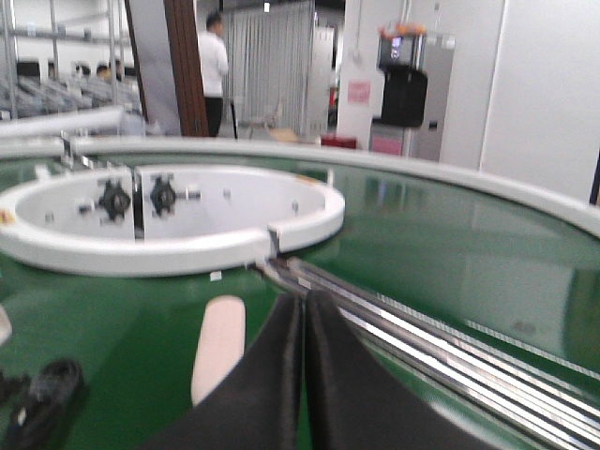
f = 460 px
**Camera view: the broom @ (217, 348) left or right of the gripper? Reply in plain English.**
Looks like left.

**gripper pushed 40 centimetres where it points... still short of the broom @ (217, 348)? Yes or no?**
no

**From what the wrist cam shows, up or down to be dead-on the broom @ (217, 348)? Reply in plain English.**
Move the hand down.

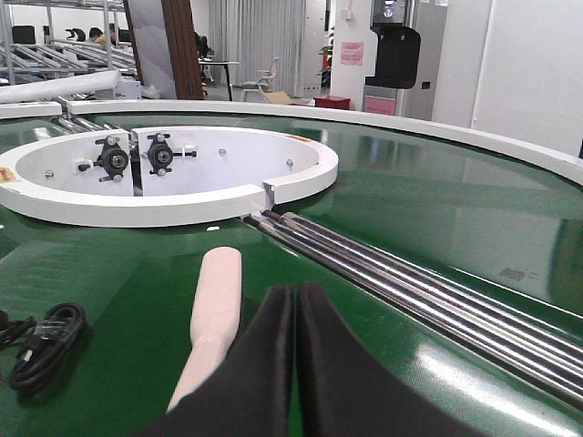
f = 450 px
**Camera view: the broom @ (216, 300) left or right of the gripper? Reply in plain English.**
Looks like left.

**gripper pushed 10 centimetres where it points... still short of the broom @ (216, 300)? Yes or no?**
yes

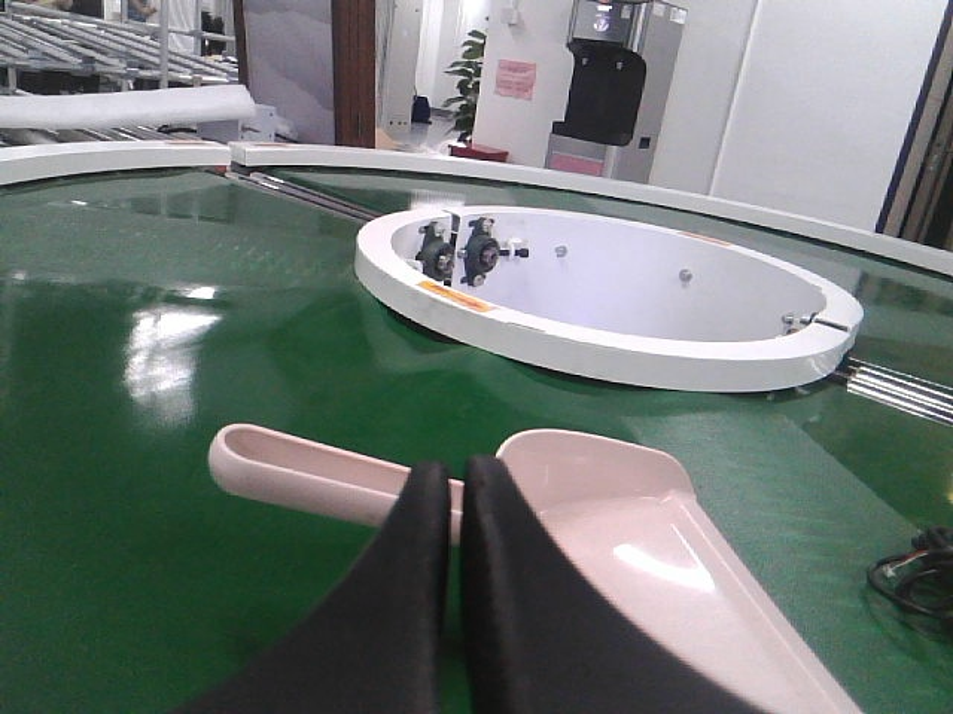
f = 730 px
**Camera view: the dustpan @ (641, 521) left or right of the gripper? Reply in plain English.**
Looks like right.

**gripper pushed 45 centimetres where it points... still short of the dustpan @ (641, 521)? Yes or no?**
no

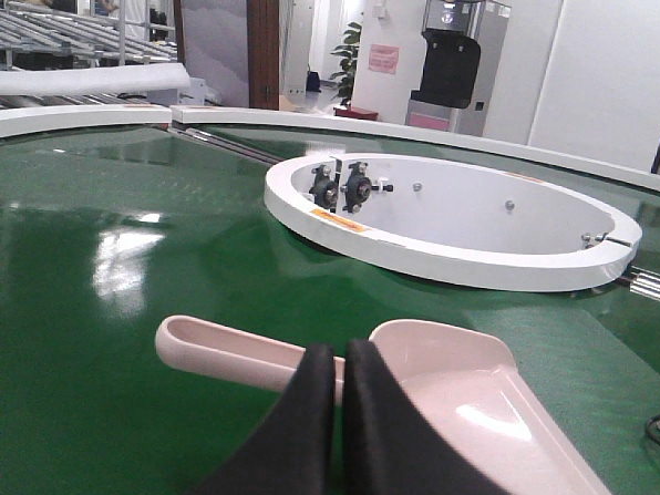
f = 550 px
**Camera view: the dustpan @ (465, 382) left or right of the gripper? Reply in plain English.**
Looks like right.

**gripper pushed 40 centimetres where it points... still short of the dustpan @ (465, 382)? Yes or no?**
no

